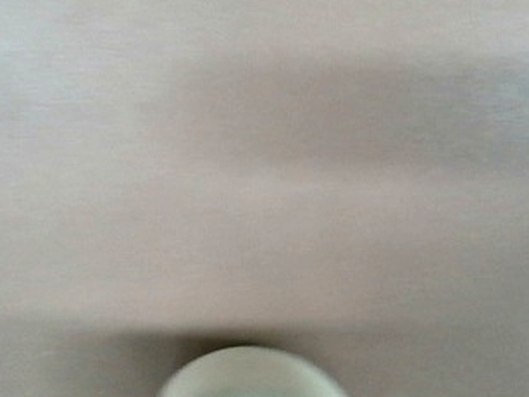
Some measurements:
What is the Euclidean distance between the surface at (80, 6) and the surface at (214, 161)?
5.6 cm
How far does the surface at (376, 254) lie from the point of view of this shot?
19.8 cm
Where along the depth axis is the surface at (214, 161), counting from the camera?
19.1 cm
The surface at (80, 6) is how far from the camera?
18.3 cm
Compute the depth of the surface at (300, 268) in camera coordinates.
19.8 cm
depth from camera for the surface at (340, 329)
20.2 cm
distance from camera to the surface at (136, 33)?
18.5 cm
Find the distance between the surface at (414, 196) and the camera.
19.5 cm
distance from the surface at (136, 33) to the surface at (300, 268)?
8.2 cm
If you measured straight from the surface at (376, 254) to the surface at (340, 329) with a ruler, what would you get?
2.5 cm
